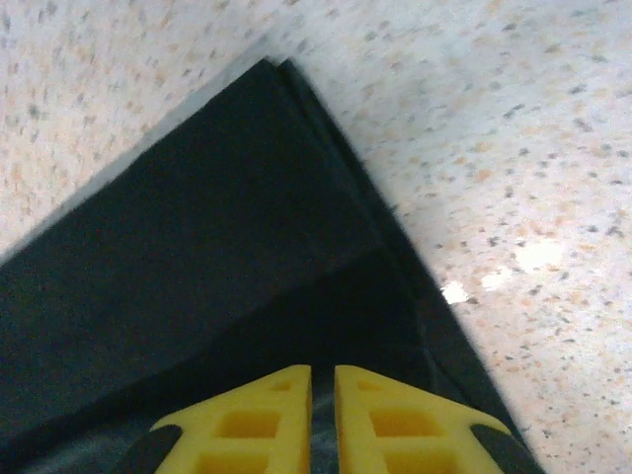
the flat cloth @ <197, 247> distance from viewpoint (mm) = 139
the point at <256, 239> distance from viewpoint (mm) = 135
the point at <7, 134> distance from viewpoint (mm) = 140
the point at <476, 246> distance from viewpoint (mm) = 130
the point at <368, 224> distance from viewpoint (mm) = 128
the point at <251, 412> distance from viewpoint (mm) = 70
